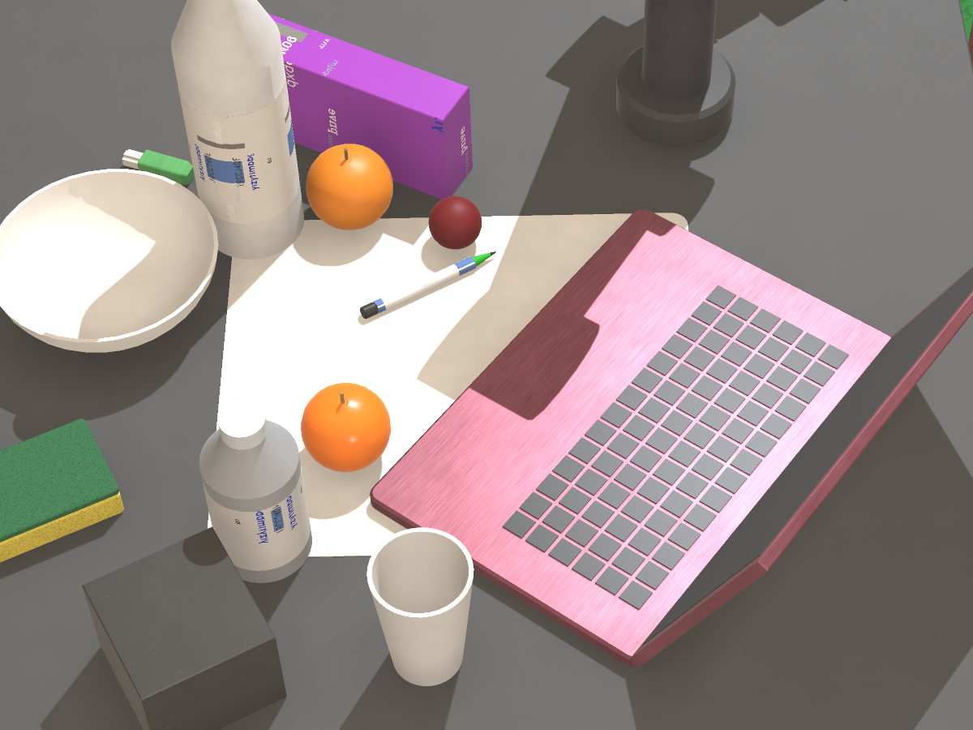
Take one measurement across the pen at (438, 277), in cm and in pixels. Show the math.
True size ≈ 11.5 cm
Edge pixels: (361, 314), (495, 251)
Size in pixels = sqrt((495 - 361)^2 + (314 - 251)^2) = 148 px
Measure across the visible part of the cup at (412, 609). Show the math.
True size ≈ 6.0 cm
Edge pixels: (379, 620), (470, 591)
Size in pixels = sqrt((470 - 379)^2 + (620 - 591)^2) = 96 px
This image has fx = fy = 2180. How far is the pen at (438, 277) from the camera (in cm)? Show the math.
Distance from the camera = focal length * true size / size in pixels = 2180 * 11.5 / 148 = 169.4 cm
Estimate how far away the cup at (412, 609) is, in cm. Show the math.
Distance from the camera = focal length * true size / size in pixels = 2180 * 6.0 / 96 = 136.2 cm
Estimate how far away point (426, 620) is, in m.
1.323
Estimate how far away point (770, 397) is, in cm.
152.3
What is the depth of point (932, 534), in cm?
146.5
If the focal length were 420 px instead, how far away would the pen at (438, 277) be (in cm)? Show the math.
Distance from the camera = focal length * true size / size in pixels = 420 * 11.5 / 148 = 32.6 cm
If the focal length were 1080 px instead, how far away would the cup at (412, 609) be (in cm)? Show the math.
Distance from the camera = focal length * true size / size in pixels = 1080 * 6.0 / 96 = 67.5 cm
